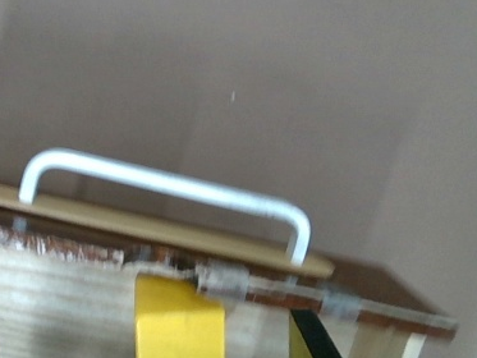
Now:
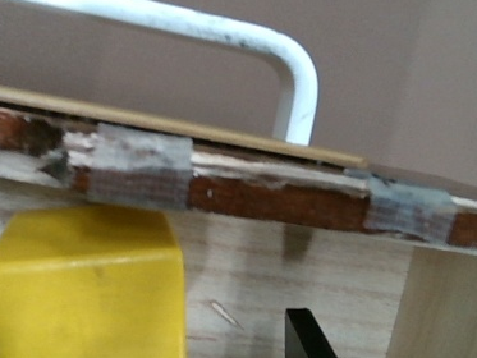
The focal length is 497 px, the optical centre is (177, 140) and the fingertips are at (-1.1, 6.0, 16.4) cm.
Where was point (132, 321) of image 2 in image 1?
[199, 342]
